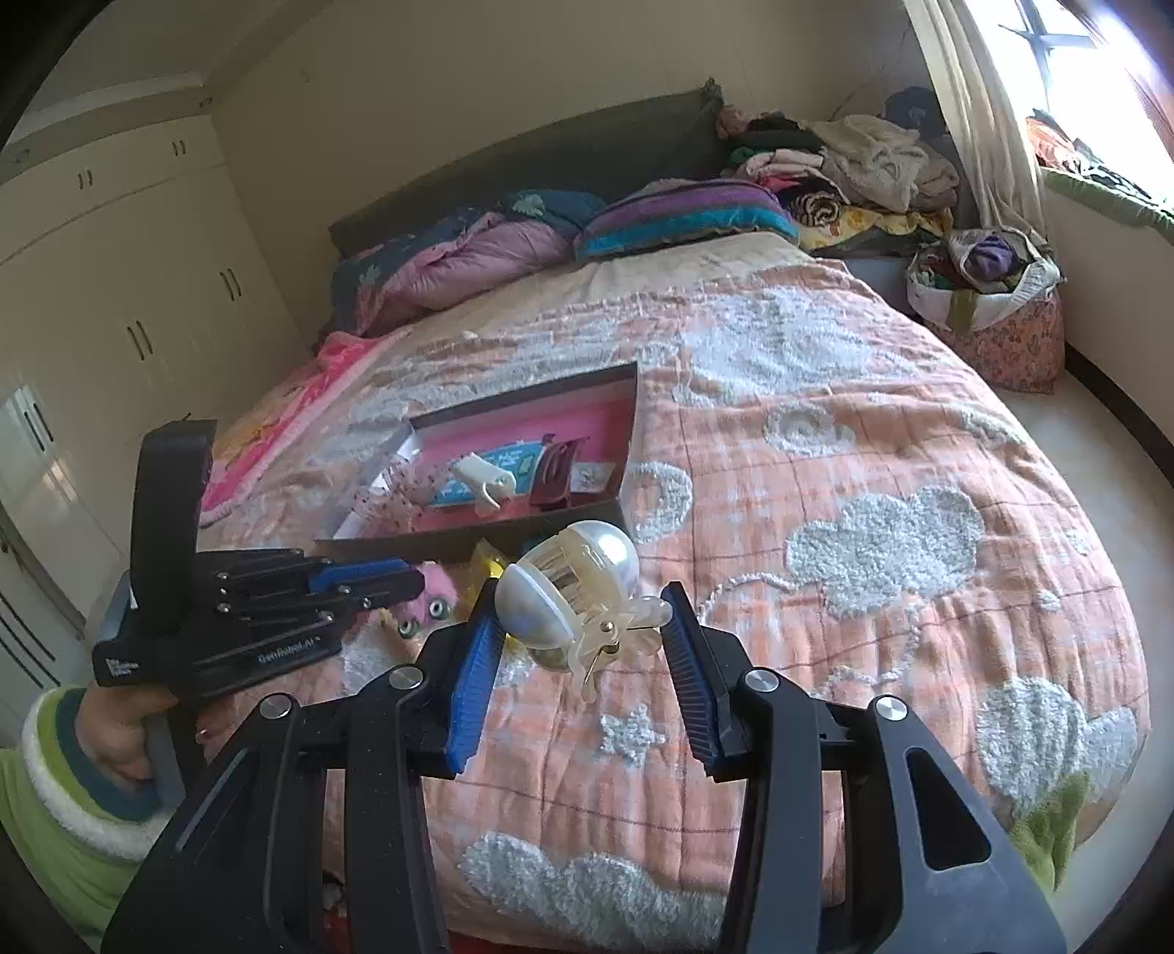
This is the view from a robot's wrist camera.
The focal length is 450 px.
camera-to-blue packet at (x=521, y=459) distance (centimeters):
43
